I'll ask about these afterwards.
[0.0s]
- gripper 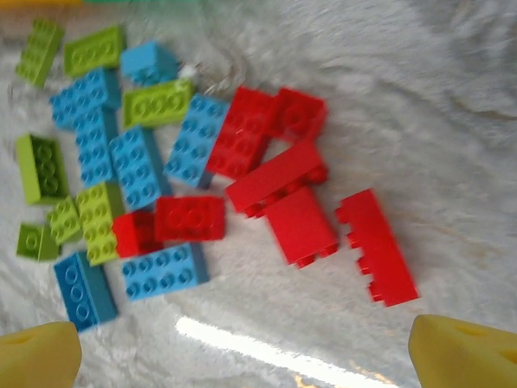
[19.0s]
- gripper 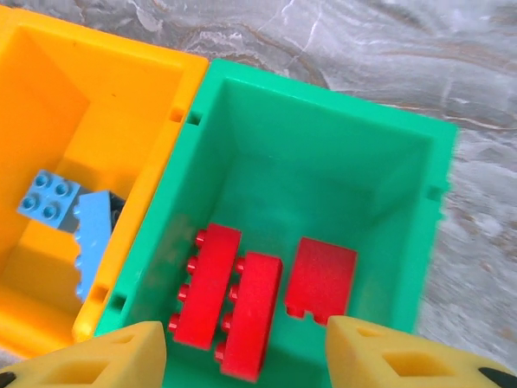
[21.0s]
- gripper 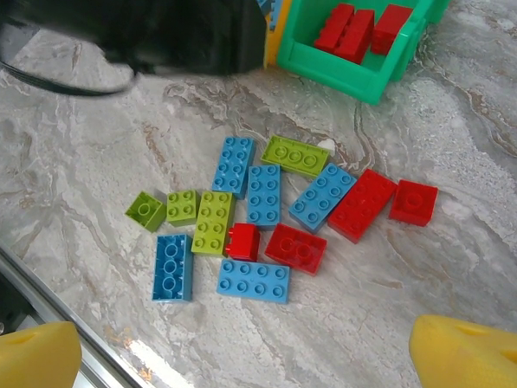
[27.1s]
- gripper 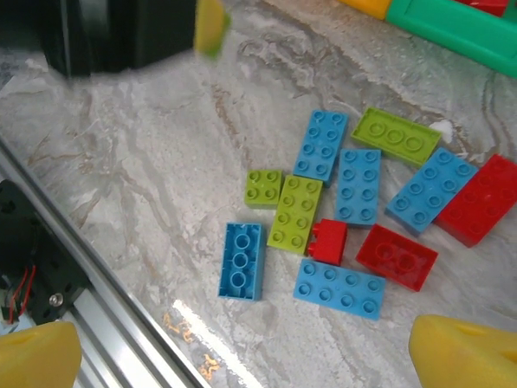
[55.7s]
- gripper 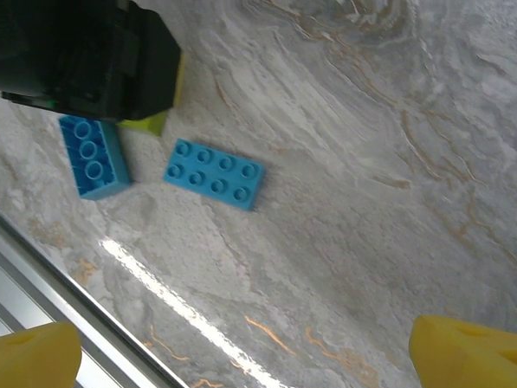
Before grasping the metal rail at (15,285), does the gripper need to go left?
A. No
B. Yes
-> B
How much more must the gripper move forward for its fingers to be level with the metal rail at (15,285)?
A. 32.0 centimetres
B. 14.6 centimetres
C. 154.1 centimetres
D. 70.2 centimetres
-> B
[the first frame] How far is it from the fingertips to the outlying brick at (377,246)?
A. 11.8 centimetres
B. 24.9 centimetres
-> A
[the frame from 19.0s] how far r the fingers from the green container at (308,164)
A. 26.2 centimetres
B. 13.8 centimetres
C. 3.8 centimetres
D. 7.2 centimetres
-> B
